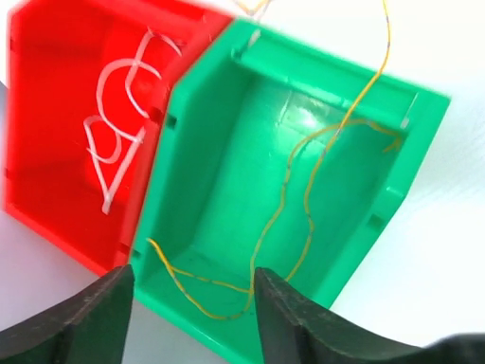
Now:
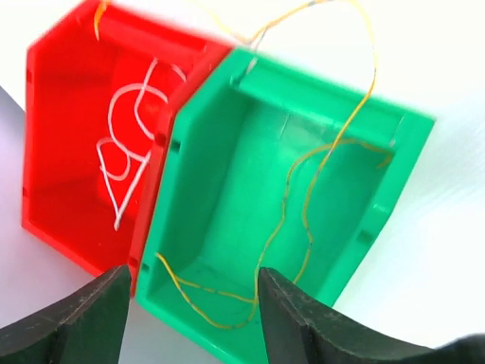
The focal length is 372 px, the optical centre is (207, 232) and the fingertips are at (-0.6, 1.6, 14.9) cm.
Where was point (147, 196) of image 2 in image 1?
[139, 179]
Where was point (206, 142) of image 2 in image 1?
[204, 120]
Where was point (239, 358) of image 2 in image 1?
[234, 350]
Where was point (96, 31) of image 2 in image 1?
out of view
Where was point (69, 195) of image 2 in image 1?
[55, 178]
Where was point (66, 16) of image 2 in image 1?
out of view
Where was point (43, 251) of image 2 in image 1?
[26, 236]
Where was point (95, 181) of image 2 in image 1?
[82, 164]
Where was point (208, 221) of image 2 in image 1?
[203, 207]
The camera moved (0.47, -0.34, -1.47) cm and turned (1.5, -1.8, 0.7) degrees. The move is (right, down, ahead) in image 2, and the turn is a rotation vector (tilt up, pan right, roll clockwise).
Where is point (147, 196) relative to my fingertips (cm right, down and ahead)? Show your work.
Same point in image 1: (139, 179)
Lens distortion: small
With the camera's turn undone = (139, 179) rotated by (-1.5, 1.8, -0.7) degrees = (151, 190)
Parallax in y = 190 - 196 = -6 px, too small to triangulate
Estimated depth ≈ 23.1 cm
Right of the camera = (x - centre x) × depth / focal length = (147 - 207) × 23.1 / 372 = -3.7 cm
Down from the camera = (y - centre y) × depth / focal length = (196 - 232) × 23.1 / 372 = -2.2 cm
From the fingertips = (right, down, depth) - fingertips = (-3.7, -2.2, 23.1) - (-0.6, 1.6, 14.9) = (-3.1, -3.8, 8.2) cm
Between the fingers? no
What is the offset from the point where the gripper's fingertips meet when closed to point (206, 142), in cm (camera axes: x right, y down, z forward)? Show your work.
Same point in image 1: (204, 120)
Lens distortion: small
With the camera's turn undone = (204, 120) rotated by (-1.5, 1.8, -0.7) degrees = (214, 130)
Parallax in y = 130 - 142 = -12 px
Pixels from centre = 130 - 232 = -102 px
Depth = (focal length × move down - pixels from centre × move ahead) / parallax = (372 × (-0.34) - (-102) × (-1.47)) / (-12) = (-126.48 - 149.94) / (-12) = -276.42 / (-12) = 23.0 cm
Right of the camera = (x - centre x) × depth / focal length = (206 - 207) × 23.0 / 372 = -0.1 cm
Down from the camera = (y - centre y) × depth / focal length = (142 - 232) × 23.0 / 372 = -5.6 cm
From the fingertips = (right, down, depth) - fingertips = (-0.1, -5.6, 23.0) - (-0.6, 1.6, 14.9) = (0.5, -7.2, 8.1) cm
Between the fingers? no
